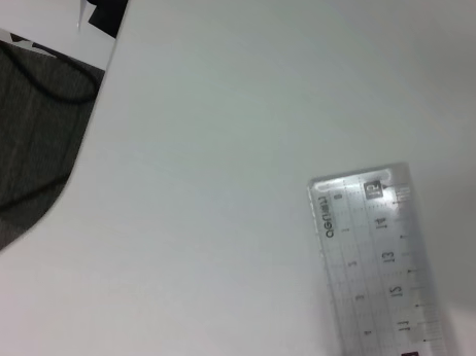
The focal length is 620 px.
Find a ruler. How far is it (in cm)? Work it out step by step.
Position in the image: (379, 281)
Edges: (329, 287), (428, 265)
Span in pixels = sqrt((428 - 329)**2 + (287 - 265)**2) = 101 px
Actual span ~ 3.0 cm
Distance from the camera = focal length * actual span / span in pixels = 620 * 3.0 / 101 = 18.4 cm
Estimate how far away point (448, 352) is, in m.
0.187
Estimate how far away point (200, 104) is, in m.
0.193
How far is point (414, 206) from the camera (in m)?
0.185
